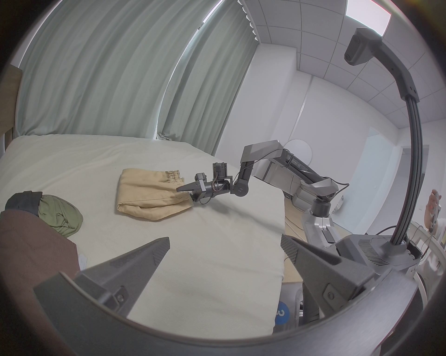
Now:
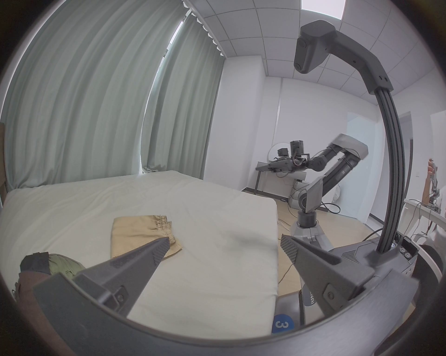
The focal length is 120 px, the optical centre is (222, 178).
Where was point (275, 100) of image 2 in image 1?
[301, 97]
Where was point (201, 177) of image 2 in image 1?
[213, 154]
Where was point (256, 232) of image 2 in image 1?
[266, 213]
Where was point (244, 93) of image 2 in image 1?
[271, 81]
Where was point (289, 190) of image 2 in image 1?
[295, 188]
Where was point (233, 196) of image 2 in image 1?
hidden
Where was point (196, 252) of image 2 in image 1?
[207, 217]
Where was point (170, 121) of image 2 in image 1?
[193, 92]
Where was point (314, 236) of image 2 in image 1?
[325, 227]
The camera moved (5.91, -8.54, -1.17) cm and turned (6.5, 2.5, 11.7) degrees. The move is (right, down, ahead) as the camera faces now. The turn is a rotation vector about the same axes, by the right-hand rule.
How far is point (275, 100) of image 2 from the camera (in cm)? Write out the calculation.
In image 1: (301, 97)
Lens distortion: too large to triangulate
Depth ~ 241.9 cm
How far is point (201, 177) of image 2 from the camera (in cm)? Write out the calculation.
In image 1: (213, 154)
Lens distortion: small
Without the rotation = (213, 154) rotated by (-6.5, -2.5, -11.7) degrees = (205, 171)
Parallax in y = 171 - 177 = -6 px, too small to triangulate
Depth ~ 241.2 cm
